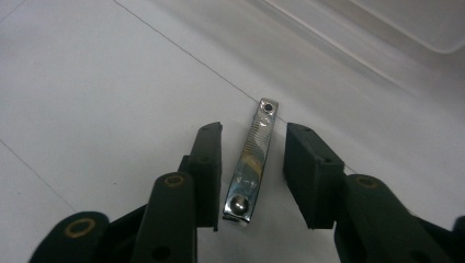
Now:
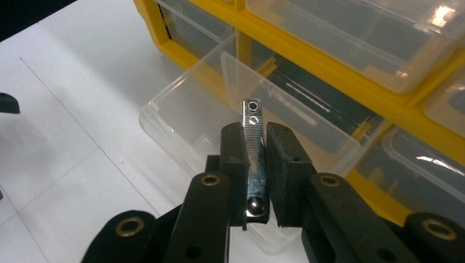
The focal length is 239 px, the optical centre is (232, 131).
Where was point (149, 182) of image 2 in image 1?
[171, 14]
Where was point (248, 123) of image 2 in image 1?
moved
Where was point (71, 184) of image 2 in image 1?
[28, 27]
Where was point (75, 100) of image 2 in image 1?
out of view
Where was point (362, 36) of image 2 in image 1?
moved
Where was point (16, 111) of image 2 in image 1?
out of view
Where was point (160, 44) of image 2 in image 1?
out of view
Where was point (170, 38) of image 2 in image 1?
out of view
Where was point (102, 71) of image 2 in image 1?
out of view
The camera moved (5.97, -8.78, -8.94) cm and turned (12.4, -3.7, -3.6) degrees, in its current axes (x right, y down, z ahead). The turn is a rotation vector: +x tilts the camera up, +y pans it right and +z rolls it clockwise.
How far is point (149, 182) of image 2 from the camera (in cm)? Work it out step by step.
Same point in image 1: (171, 14)
Lens distortion: small
Without the rotation = (171, 14) rotated by (-12.4, 3.7, 3.6) degrees = (196, 71)
Disparity in y = 71 - 182 = -111 px
Pixels from centre = 71 - 131 = -60 px
Depth = (focal length * move down - pixels from centre * move ahead) / disparity = (239 * (-8.78) - (-60) * (-8.94)) / (-111) = (-2098.42 - 536.4) / (-111) = -2634.82 / (-111) = 23.7 cm
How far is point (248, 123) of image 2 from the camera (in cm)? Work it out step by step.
Same point in image 1: it moved, so can't triangulate
Depth by eye ~ 9.4 cm
